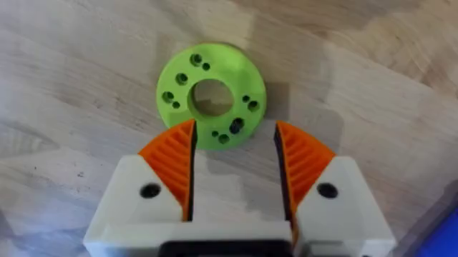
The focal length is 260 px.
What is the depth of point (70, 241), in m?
0.303
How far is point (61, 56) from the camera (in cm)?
22.2
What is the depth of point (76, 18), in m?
0.210
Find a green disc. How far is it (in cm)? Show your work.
Location: (217, 61)
Edges: (168, 64), (257, 125)
Size in pixels = sqrt((257 - 168)^2 + (125 - 64)^2) = 108 px
Physical size: about 8.6 cm
Distance = focal length * physical size / size in pixels = 260 * 8.6 / 108 = 20.7 cm
